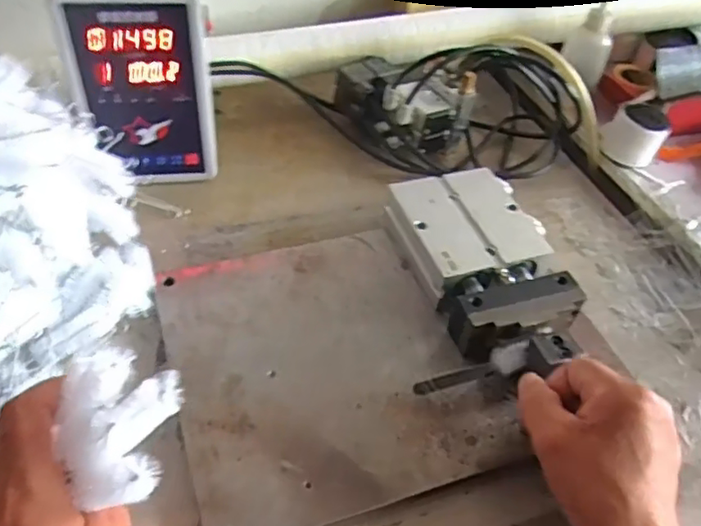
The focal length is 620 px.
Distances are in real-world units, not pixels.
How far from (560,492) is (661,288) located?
25.8 centimetres

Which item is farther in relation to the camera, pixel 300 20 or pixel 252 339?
pixel 300 20

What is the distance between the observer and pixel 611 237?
0.58m

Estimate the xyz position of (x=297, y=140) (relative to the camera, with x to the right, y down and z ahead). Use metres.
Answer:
(-0.055, -0.127, 0.643)

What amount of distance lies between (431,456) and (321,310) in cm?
14.0

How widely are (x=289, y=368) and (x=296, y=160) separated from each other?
252 mm

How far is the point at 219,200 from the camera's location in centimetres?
56.6

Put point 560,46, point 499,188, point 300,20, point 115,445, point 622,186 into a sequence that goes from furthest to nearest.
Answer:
point 300,20, point 560,46, point 622,186, point 499,188, point 115,445

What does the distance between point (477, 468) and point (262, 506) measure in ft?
0.44

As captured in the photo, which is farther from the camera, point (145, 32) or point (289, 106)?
point (289, 106)

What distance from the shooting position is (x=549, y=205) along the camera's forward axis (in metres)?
0.60

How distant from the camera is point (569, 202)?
0.60m

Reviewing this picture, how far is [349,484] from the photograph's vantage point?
380 mm

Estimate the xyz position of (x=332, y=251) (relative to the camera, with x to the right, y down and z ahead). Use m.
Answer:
(-0.015, -0.010, 0.517)

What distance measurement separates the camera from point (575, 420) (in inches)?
13.79

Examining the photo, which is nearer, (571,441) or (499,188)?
(571,441)

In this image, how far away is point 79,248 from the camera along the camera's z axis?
461mm

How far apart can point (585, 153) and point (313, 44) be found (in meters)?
0.30

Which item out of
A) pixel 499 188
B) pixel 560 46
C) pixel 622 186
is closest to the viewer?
pixel 499 188

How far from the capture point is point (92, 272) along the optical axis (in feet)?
1.50

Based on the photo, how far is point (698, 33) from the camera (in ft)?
2.40

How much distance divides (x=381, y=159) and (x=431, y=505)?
1.163ft

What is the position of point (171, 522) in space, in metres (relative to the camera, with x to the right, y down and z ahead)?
(-0.106, 0.153, 0.367)
